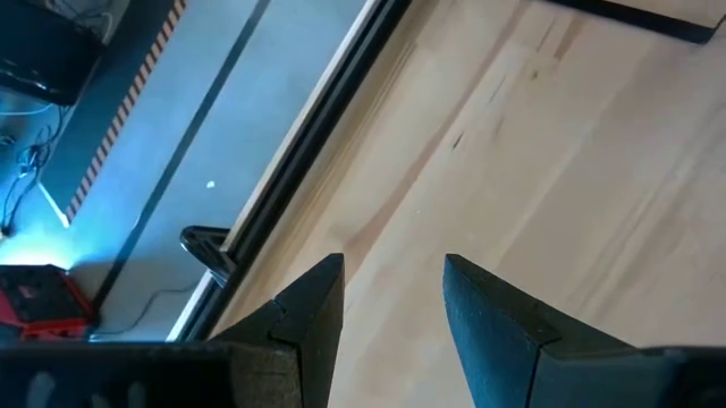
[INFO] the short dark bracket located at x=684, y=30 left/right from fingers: 19.5cm to the right
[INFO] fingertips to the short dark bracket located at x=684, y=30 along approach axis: 16.4cm
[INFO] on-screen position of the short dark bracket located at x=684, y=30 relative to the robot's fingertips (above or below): above
